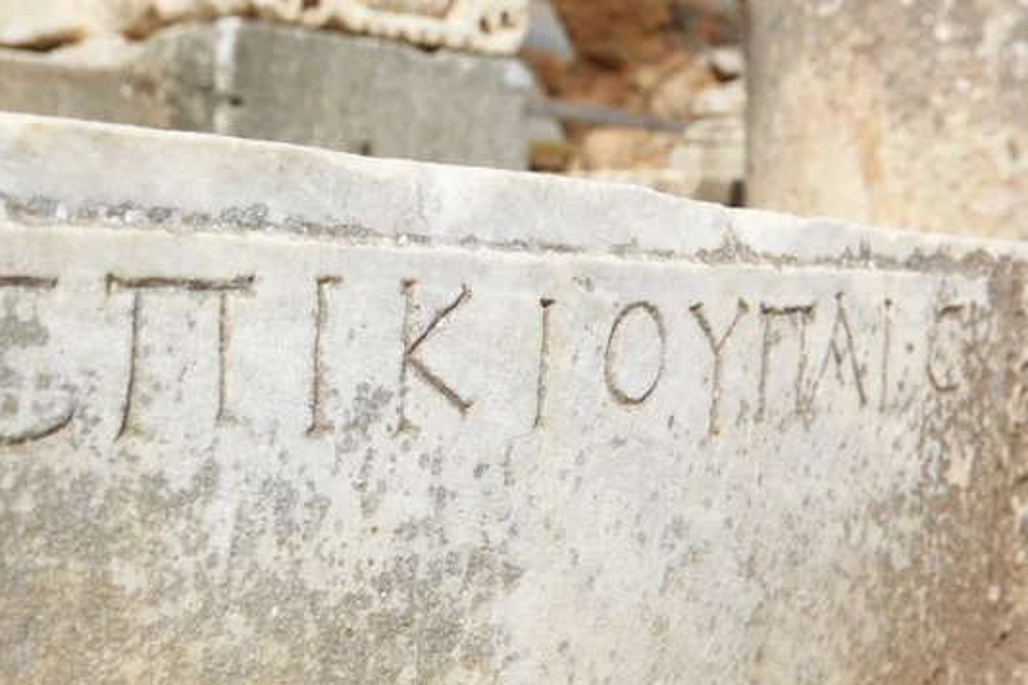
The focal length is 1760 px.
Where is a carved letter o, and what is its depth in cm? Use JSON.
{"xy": [613, 355], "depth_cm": 92.6}
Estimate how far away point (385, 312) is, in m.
0.836
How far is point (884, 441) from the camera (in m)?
1.093
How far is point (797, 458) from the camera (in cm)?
103.3
